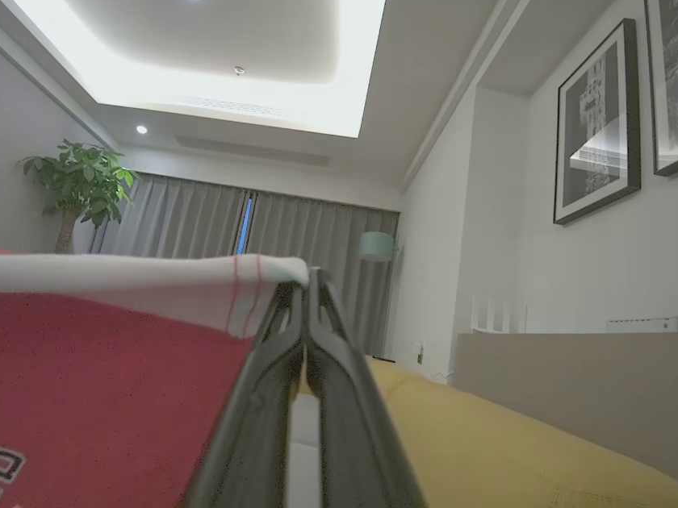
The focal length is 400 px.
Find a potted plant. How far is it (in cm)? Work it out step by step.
Pixel: (80, 176)
Opposite edges: (62, 143), (101, 224)
Span in pixels = √((101 − 62)² + (224 − 143)²) = 90 px
Real span ≈ 74.7 cm
Distance from the camera = focal length × real span / span in pixels = 400 × 74.7 / 90 = 332.0 cm
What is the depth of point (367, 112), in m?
2.86
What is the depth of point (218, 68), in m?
2.70
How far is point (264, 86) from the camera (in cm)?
279.9
